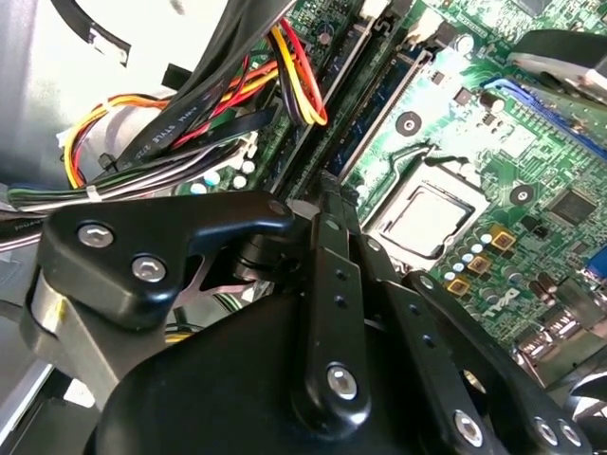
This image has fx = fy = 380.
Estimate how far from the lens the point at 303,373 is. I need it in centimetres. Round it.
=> Somewhere near 6 centimetres.
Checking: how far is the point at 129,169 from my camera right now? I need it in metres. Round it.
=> Roughly 0.12 metres from the viewpoint.
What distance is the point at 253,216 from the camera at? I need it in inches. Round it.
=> Approximately 4 inches.
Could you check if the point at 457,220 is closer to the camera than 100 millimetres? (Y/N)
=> N.
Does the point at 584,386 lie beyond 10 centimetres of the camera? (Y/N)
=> Y.
